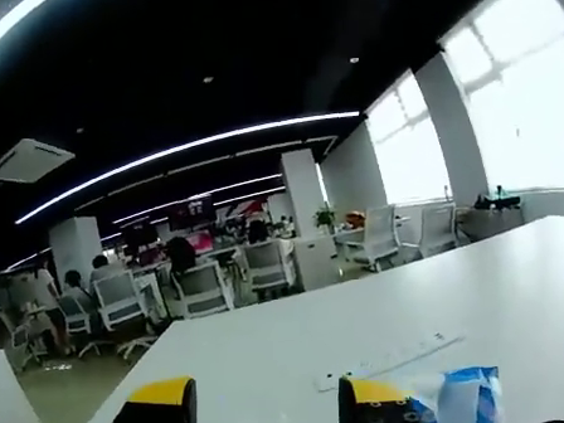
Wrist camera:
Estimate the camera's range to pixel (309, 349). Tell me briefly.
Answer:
It's 0.51 metres away.
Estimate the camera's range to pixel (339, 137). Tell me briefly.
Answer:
It's 6.09 metres away.
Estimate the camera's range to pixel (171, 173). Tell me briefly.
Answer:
It's 5.39 metres away.
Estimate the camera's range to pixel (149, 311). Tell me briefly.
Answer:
It's 2.82 metres away.
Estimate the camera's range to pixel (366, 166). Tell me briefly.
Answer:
It's 5.37 metres away.
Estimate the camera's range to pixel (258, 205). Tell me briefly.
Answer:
It's 5.59 metres away.
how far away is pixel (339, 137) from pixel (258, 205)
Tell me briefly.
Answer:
Looks like 2.52 metres.
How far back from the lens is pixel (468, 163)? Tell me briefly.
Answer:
It's about 2.52 metres away.
